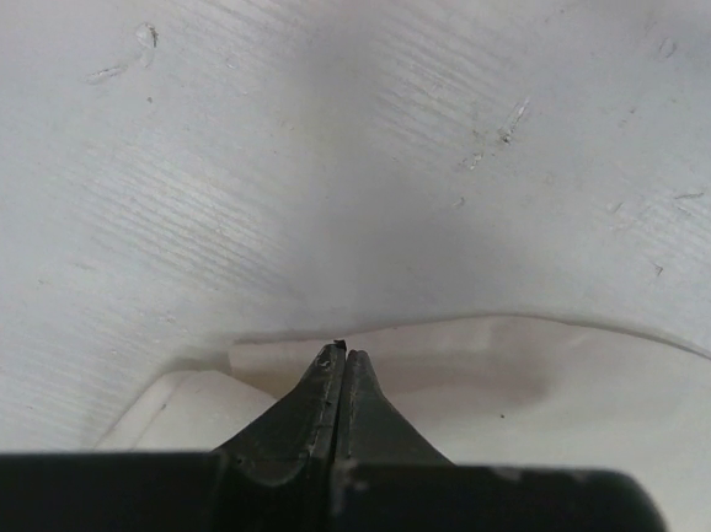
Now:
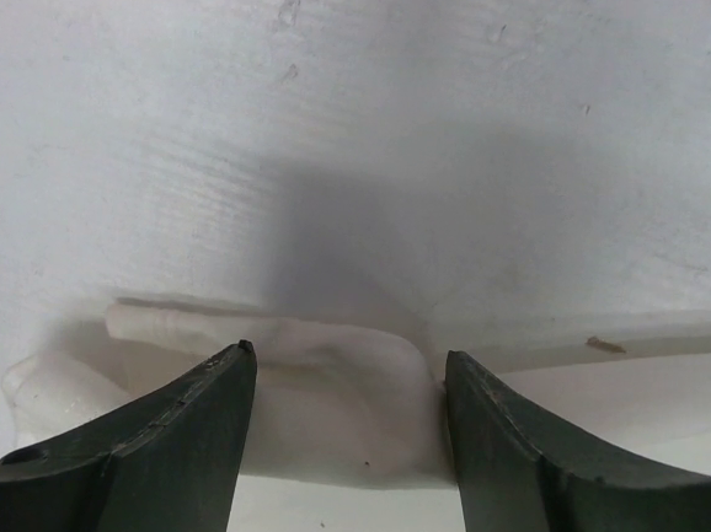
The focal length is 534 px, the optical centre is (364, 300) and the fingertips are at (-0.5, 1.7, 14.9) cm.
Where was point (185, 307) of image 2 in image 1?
[300, 338]
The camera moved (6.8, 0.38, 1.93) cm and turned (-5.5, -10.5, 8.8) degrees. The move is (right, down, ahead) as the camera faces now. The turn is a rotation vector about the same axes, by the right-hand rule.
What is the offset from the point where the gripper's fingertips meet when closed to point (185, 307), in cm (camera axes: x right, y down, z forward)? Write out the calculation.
Match in image 1: (300, 338)
Lens distortion: small
Without the rotation = (300, 338) rotated by (5.5, 10.5, -8.8) degrees = (401, 288)
Parallax in x = 401 - 185 = 216 px
Pixels from centre = 401 - 364 = 37 px
Depth = (focal length × move right - pixels from centre × move ahead) / parallax = (534 × 6.8 - 37 × 1.93) / 216 = (3631.2 - 71.41) / 216 = 3559.79 / 216 = 16.5 cm
Right of the camera = (x - centre x) × depth / focal length = (185 - 364) × 16.5 / 534 = -5.5 cm
Down from the camera = (y - centre y) × depth / focal length = (307 - 300) × 16.5 / 534 = 0.2 cm
From the fingertips = (right, down, depth) - fingertips = (-5.5, 0.2, 16.5) - (-0.5, 1.7, 14.9) = (-5.0, -1.5, 1.6) cm
Would closing now pinch that exact spot? no
